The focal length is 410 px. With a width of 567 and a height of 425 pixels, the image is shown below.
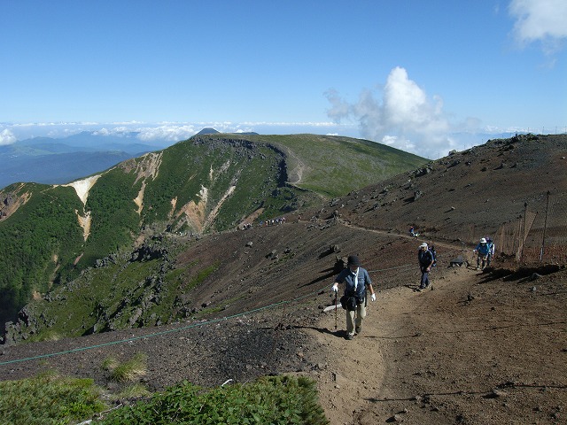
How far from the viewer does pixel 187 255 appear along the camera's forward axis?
63.1 m

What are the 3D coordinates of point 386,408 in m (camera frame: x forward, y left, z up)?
(7.79, -1.97, -3.75)

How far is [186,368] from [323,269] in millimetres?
21596

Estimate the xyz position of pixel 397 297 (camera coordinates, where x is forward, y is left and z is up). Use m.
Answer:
(15.98, -4.47, -3.36)

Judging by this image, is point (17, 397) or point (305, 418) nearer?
point (305, 418)

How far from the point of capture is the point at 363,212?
51.1 m

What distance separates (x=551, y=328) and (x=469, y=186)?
121 feet

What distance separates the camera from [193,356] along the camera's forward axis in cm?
1235

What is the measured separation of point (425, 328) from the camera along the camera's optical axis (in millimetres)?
12047

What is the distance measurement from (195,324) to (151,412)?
12871 millimetres

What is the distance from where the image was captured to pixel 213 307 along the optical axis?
36.3 metres

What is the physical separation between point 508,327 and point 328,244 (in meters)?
30.7

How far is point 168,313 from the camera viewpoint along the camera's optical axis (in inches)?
1887

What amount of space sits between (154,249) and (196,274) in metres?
19.7

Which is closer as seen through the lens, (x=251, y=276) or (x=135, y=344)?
(x=135, y=344)

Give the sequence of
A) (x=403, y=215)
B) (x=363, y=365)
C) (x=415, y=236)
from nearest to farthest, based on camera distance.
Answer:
(x=363, y=365) → (x=415, y=236) → (x=403, y=215)

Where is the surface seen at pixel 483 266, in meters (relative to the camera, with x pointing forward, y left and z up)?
(19.58, -9.61, -2.58)

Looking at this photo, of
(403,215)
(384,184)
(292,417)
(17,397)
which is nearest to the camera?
(292,417)

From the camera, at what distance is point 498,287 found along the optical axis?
47.4 ft

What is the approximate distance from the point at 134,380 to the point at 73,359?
4.23 m

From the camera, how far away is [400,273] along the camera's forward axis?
2169 cm

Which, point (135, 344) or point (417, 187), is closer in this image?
point (135, 344)

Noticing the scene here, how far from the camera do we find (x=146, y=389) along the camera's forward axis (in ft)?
33.7
